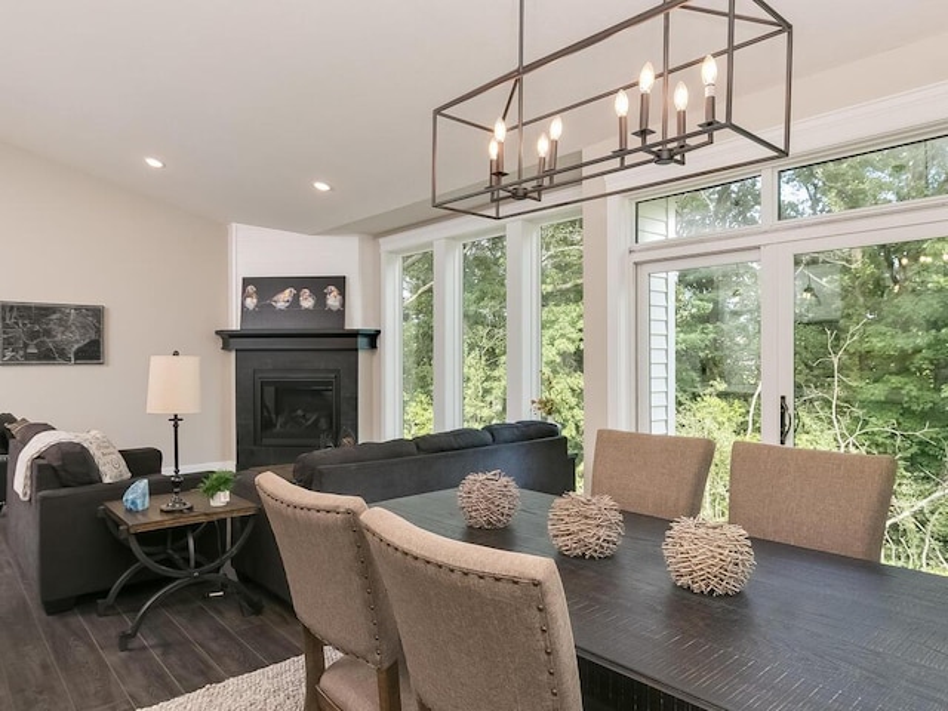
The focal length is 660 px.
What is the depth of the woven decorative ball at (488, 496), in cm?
216.6
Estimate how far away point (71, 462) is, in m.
3.48
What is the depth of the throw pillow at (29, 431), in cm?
439.5
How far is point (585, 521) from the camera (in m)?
1.86
